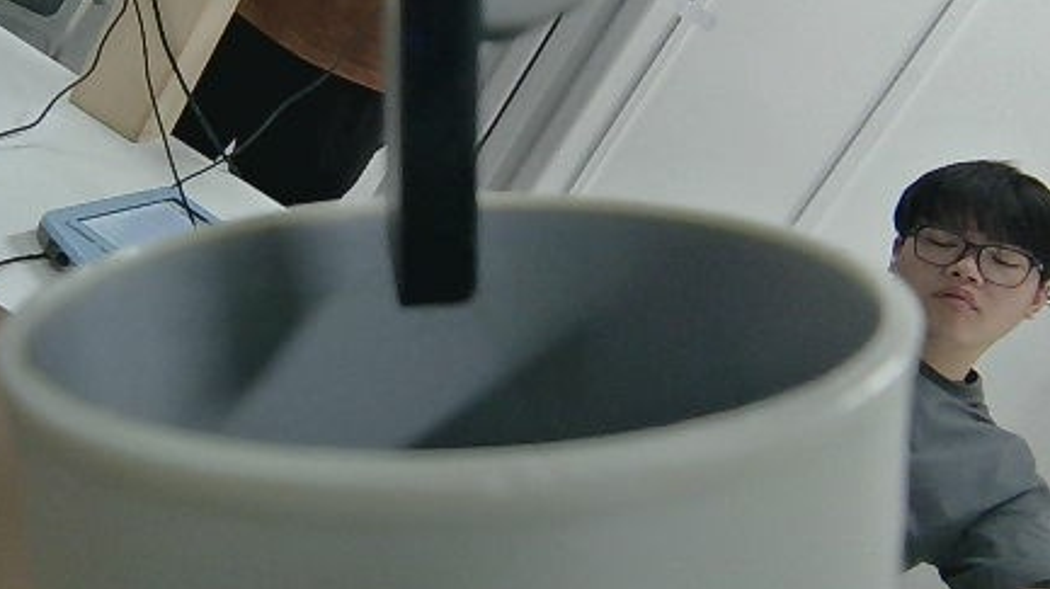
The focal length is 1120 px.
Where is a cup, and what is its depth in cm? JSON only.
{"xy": [585, 505], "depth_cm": 8.5}
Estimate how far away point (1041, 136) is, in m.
2.199
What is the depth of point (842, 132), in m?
2.278
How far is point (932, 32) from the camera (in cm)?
220.8
